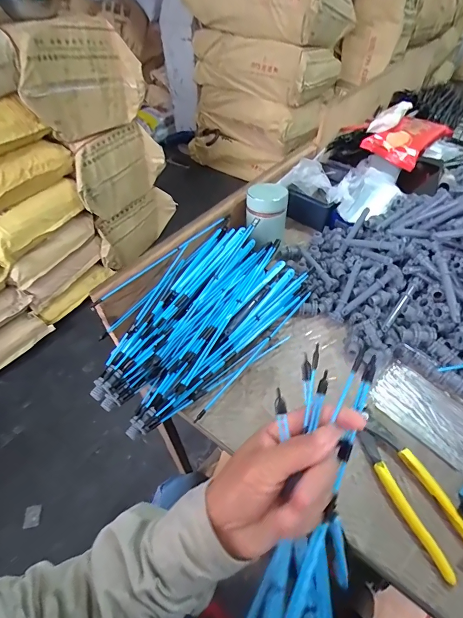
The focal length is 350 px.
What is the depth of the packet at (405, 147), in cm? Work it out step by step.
Edges: (359, 146), (452, 130)
True size ~ 19.1 cm
Size in pixels = sqrt((452 - 359)**2 + (146 - 130)**2) = 94 px
Depth = focal length * true size / size in pixels = 350 * 19.1 / 94 = 71.1 cm
